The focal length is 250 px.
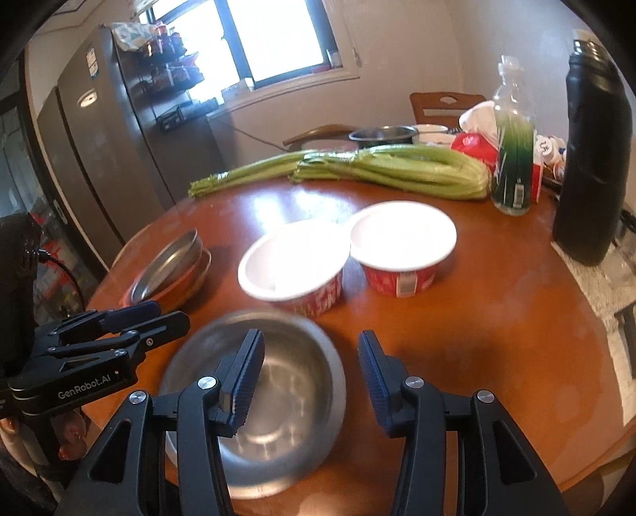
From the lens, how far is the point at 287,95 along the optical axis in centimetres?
110.7

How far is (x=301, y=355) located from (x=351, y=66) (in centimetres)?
140.9

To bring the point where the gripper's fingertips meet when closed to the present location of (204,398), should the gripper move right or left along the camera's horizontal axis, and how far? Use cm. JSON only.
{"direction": "left", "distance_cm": 3.7}

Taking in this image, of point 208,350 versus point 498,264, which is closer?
point 208,350

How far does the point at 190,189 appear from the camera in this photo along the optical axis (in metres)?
0.646

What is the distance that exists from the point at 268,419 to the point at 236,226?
34.7 cm

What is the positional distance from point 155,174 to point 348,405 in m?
1.117

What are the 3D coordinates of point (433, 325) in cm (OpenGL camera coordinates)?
(10.4, -4.7, -19.1)

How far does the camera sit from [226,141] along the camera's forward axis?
4.298 ft

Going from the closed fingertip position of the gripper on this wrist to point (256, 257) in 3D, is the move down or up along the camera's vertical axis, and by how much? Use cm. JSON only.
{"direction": "up", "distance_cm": 5.0}

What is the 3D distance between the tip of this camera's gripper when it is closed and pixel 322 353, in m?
0.031

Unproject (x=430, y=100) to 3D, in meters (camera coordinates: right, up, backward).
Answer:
(0.553, 0.815, -0.858)

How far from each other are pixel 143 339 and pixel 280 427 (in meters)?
0.117

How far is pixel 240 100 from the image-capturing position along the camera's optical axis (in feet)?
3.716

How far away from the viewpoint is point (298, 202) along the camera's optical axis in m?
0.437

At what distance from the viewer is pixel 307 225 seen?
0.257 meters

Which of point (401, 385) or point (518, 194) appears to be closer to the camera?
point (401, 385)

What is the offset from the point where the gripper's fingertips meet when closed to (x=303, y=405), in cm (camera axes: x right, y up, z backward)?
(-0.9, -6.6, -3.7)

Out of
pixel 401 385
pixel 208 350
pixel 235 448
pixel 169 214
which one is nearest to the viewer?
pixel 401 385

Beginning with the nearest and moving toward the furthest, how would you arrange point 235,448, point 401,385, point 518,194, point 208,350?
point 401,385 → point 235,448 → point 208,350 → point 518,194

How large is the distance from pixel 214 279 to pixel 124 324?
16.9 cm

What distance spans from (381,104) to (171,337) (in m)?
1.421

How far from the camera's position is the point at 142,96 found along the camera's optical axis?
0.674 meters

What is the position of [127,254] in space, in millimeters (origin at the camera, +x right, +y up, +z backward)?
(-492, 45, -511)

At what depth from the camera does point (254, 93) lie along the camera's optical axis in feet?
3.619

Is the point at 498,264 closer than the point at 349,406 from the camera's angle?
No

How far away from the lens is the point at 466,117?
312 mm
